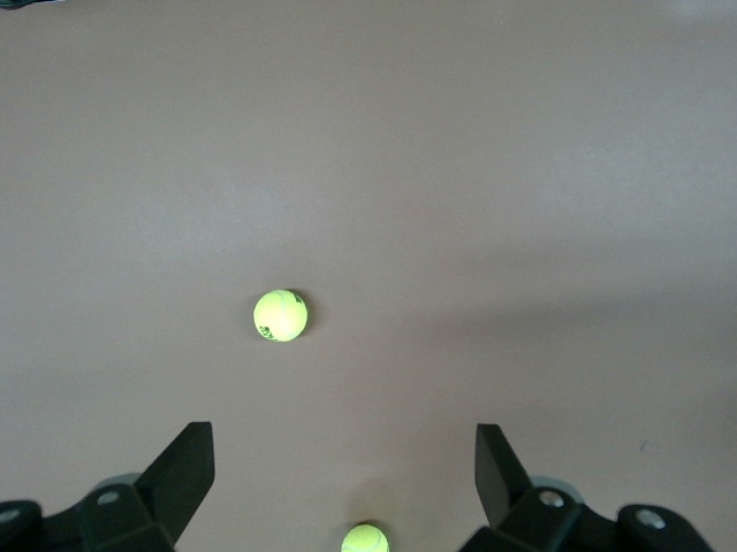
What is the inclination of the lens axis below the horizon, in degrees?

85 deg

